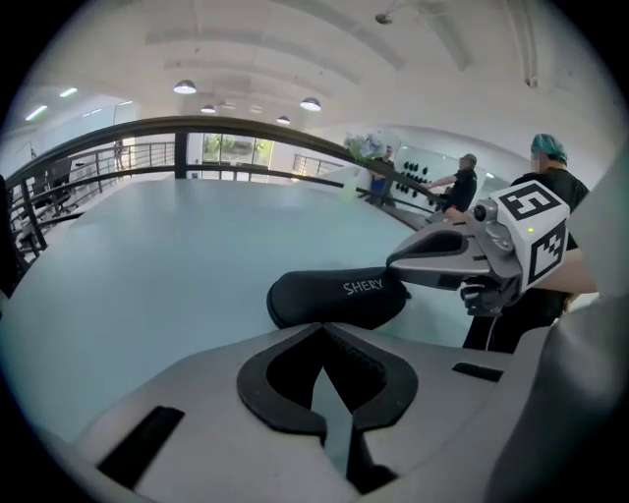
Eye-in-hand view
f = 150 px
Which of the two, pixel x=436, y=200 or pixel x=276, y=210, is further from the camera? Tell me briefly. It's pixel x=436, y=200.
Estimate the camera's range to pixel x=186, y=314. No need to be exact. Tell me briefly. It's roughly 4 inches from the lens.
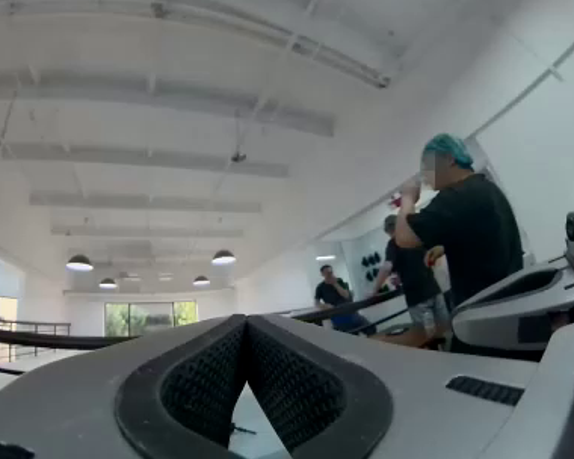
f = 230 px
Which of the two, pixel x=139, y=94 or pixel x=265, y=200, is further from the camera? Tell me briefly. It's pixel x=265, y=200.
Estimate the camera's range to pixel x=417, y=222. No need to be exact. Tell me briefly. It's roughly 34 inches from the lens.
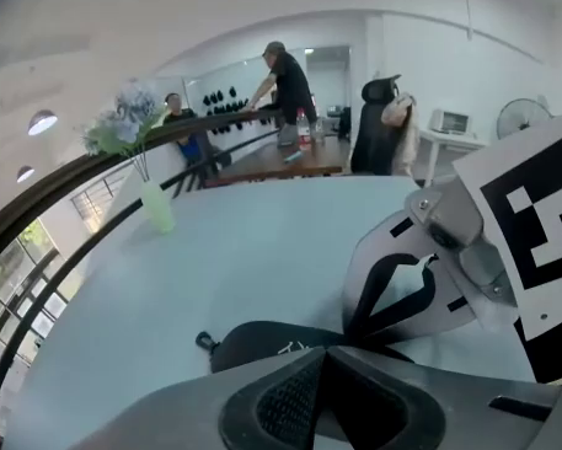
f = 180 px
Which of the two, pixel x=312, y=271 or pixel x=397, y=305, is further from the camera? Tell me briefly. It's pixel x=312, y=271.
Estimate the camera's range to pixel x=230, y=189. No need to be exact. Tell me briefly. It's roughly 23 inches from the lens.
